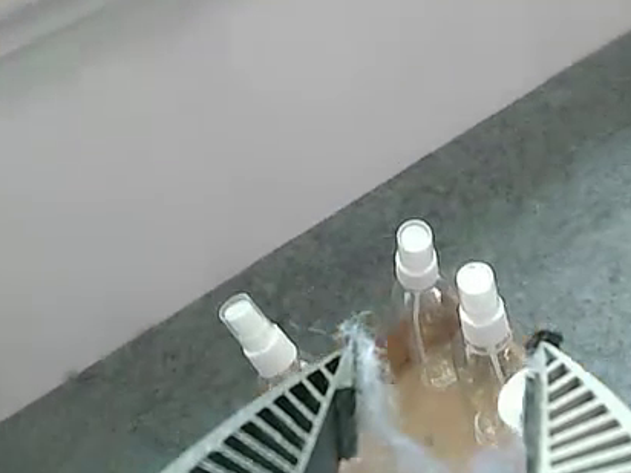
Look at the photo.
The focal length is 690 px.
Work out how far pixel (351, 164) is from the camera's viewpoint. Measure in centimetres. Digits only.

56.5

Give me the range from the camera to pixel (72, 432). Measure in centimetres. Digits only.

50.8

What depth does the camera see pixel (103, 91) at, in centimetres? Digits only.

44.1

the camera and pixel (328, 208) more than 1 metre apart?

no

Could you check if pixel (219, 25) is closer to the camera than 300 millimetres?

no

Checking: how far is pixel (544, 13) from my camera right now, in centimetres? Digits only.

57.5

